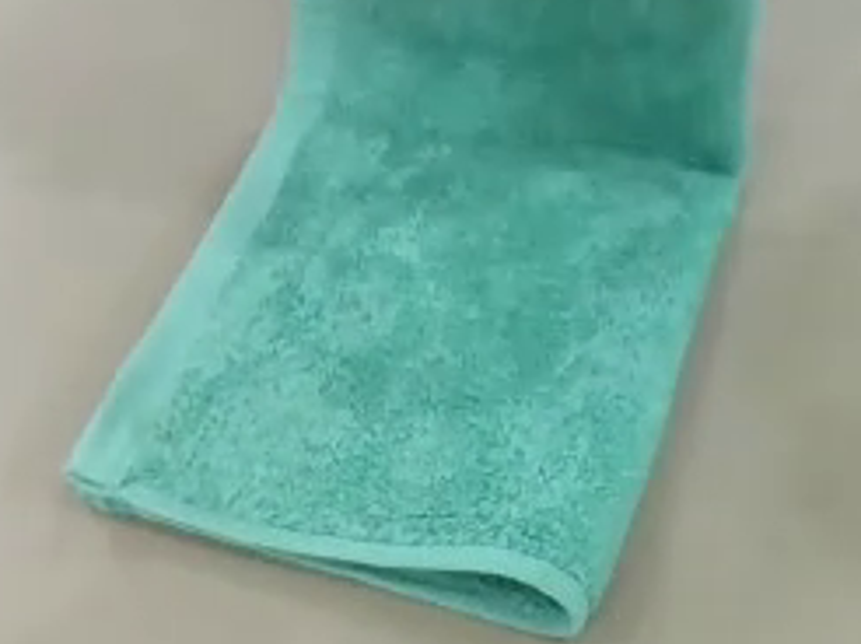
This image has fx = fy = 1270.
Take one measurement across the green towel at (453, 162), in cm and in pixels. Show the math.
True size ≈ 17.2 cm
Edges: (273, 110), (723, 241)
Size in pixels = sqrt((723 - 273)^2 + (241 - 110)^2) = 469 px
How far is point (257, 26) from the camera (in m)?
0.50
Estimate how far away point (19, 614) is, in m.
0.34
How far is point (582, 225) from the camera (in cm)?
43.8
